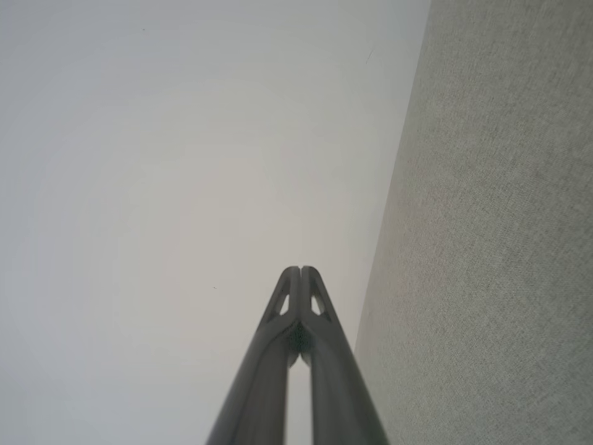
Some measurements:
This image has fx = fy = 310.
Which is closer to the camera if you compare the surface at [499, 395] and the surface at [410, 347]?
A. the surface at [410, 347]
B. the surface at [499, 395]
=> B.
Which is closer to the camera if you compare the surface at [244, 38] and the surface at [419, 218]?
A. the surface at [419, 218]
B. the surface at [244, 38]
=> A.
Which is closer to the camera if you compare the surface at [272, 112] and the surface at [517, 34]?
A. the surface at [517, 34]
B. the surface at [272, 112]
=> A.
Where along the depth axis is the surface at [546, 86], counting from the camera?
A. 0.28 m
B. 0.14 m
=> B.
